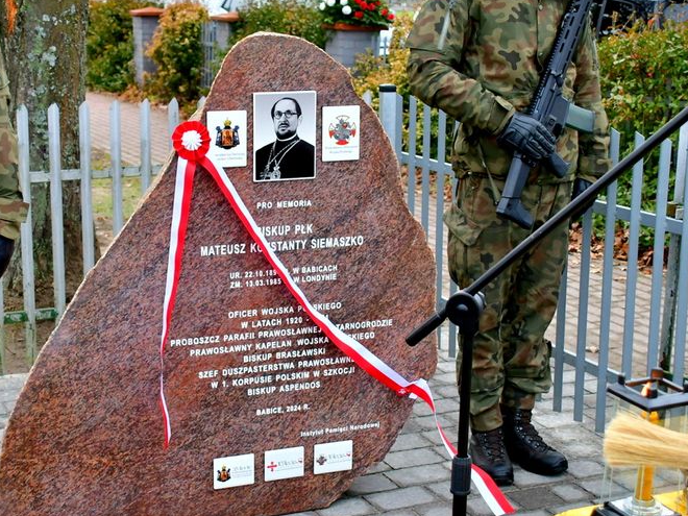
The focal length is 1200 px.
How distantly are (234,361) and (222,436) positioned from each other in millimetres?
276

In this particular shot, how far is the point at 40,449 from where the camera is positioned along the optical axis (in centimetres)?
392

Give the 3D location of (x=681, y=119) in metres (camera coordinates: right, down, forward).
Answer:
(0.65, -0.27, 2.33)

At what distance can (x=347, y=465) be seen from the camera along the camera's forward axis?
4472mm

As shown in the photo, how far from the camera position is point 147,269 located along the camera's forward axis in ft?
13.1

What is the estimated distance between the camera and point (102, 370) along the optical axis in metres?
3.98

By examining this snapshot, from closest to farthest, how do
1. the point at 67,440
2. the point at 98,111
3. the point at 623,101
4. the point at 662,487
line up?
the point at 662,487 < the point at 67,440 < the point at 623,101 < the point at 98,111

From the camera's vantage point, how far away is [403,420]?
452cm

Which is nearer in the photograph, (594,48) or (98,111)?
(594,48)

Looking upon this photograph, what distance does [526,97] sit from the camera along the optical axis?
4.54 metres

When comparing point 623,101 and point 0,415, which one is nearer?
point 0,415

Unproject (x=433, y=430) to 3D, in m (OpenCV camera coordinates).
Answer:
(0.39, 0.76, 5.29)

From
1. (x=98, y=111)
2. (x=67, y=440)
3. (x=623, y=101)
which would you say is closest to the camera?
(x=67, y=440)

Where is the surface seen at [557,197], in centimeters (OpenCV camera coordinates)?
(82, -23, 465)

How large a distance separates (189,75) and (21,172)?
1223cm

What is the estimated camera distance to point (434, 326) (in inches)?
107

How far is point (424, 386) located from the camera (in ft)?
14.7

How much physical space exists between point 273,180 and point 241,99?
315 millimetres

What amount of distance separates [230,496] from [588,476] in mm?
1443

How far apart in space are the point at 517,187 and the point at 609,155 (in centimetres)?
61

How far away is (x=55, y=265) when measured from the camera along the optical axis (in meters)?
5.74

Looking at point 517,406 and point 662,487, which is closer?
point 662,487

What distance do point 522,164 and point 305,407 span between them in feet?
3.93
